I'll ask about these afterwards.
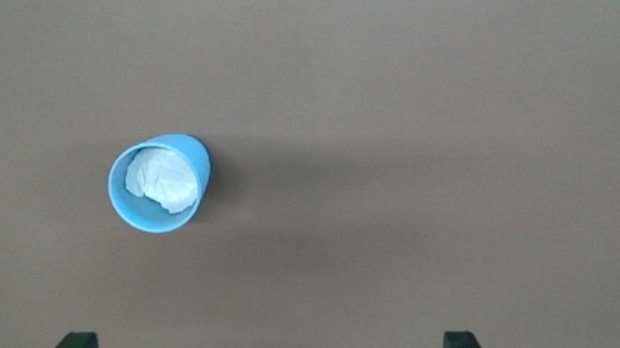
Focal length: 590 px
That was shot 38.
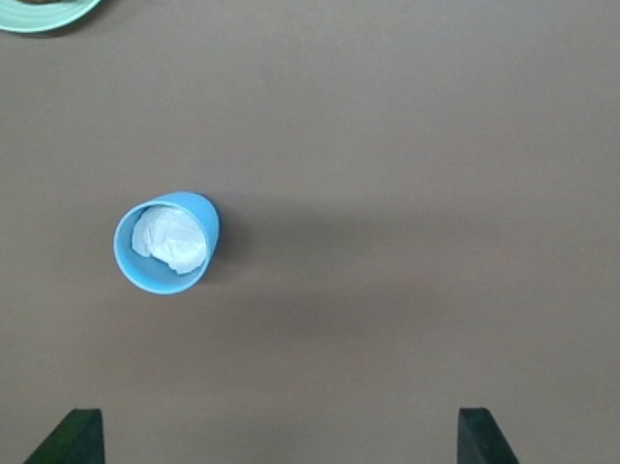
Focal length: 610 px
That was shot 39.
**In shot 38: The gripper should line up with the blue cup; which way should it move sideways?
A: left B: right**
A

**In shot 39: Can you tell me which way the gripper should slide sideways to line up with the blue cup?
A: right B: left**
B

